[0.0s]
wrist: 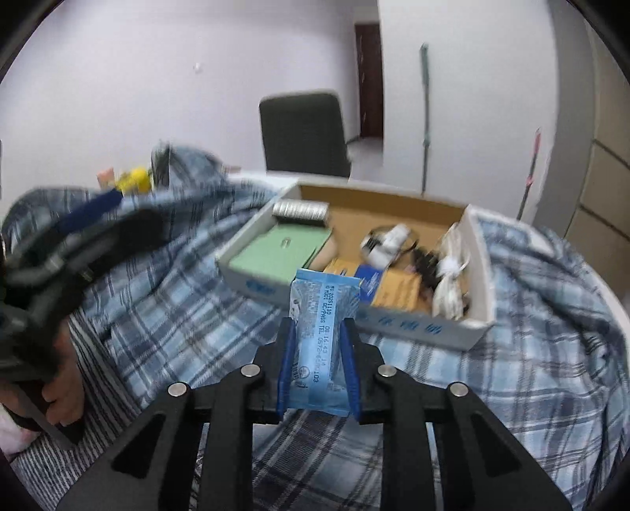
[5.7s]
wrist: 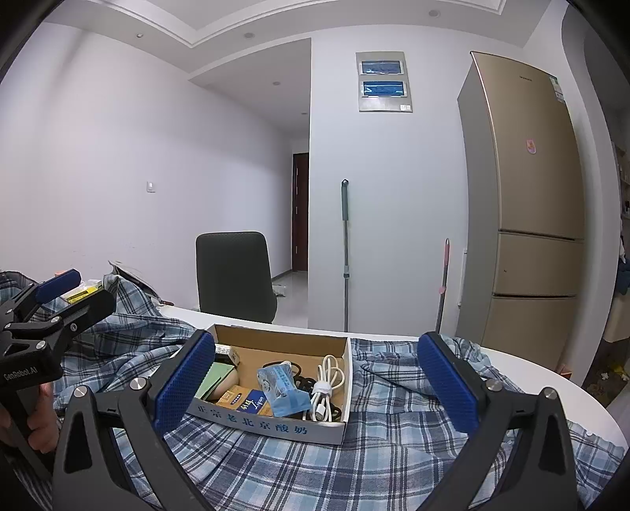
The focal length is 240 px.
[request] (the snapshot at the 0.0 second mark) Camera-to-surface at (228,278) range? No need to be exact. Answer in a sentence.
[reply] Its depth is about 223 millimeters.
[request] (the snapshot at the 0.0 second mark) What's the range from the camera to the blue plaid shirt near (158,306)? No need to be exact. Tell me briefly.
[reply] About 222 millimeters from the camera.
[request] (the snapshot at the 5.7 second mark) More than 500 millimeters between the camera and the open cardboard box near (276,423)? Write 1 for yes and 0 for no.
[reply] 0
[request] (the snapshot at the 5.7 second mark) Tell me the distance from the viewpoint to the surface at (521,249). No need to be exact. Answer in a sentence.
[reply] I'd say 678 millimeters.
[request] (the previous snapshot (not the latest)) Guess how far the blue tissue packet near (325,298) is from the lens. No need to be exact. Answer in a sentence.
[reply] It's roughly 113 millimeters from the lens.
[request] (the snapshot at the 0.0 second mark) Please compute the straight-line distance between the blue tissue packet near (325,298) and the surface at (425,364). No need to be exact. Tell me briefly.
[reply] approx 113 millimeters
